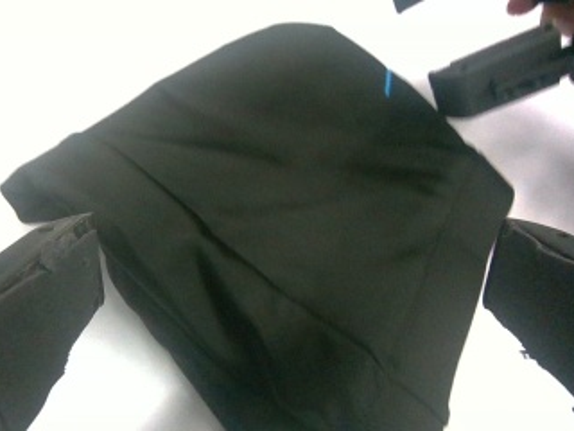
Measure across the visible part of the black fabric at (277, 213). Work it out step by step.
Actual size ≈ 20.4 cm
Endpoints: (153, 87), (449, 388)
Size in pixels = √((449 − 153)² + (388 − 87)²) = 422 px
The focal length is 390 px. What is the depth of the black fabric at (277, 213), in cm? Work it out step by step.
Distance = focal length × actual size / size in pixels = 390 × 20.4 / 422 = 18.9 cm
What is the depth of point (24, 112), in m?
0.20
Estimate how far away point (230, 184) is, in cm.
19.2
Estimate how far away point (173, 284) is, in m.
0.15
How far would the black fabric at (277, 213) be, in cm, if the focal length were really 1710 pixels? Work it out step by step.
Distance = focal length × actual size / size in pixels = 1710 × 20.4 / 422 = 82.7 cm
